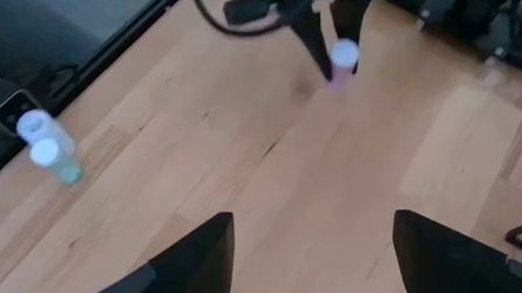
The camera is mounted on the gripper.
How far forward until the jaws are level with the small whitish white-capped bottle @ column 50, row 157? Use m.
0.248 m

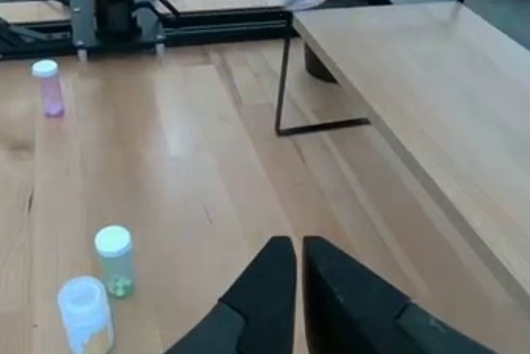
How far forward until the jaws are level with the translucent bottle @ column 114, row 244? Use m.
0.247 m

